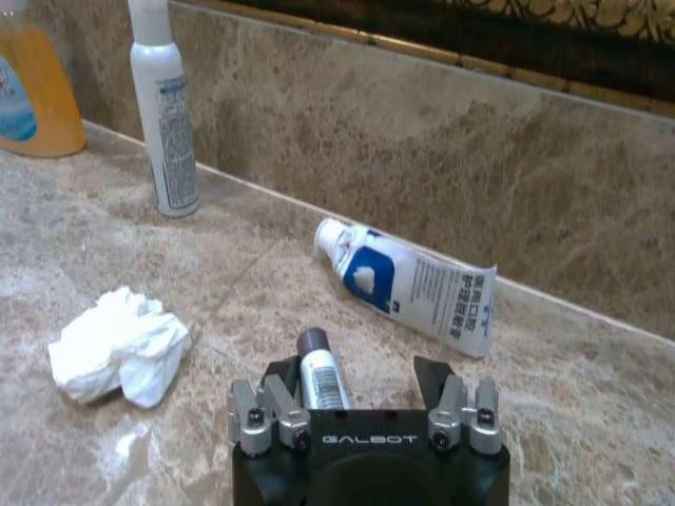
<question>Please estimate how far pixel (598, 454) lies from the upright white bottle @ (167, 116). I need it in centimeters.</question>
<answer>The distance is about 35.4 centimeters.</answer>
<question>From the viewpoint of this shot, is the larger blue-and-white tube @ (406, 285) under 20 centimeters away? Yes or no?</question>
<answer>No.</answer>
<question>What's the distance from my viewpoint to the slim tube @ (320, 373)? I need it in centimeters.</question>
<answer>Its depth is about 19.1 centimeters.</answer>
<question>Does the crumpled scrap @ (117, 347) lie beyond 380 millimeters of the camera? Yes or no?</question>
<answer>No.</answer>
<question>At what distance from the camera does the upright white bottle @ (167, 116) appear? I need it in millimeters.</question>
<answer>The camera is 281 millimeters from the upright white bottle @ (167, 116).</answer>
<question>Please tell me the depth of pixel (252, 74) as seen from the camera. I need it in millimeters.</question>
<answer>Roughly 321 millimeters.</answer>
